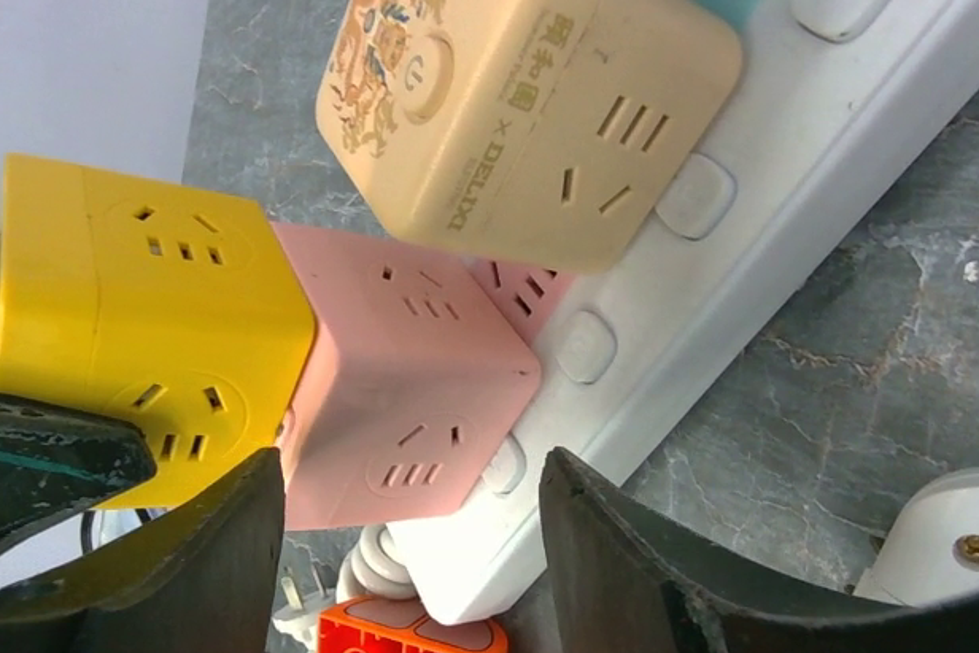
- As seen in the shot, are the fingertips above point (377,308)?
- No.
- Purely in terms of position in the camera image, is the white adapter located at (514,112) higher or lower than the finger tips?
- Higher.
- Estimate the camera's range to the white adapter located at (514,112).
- 11.3cm.
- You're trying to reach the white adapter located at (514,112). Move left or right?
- Right.
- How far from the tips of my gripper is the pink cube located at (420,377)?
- 1.9cm.
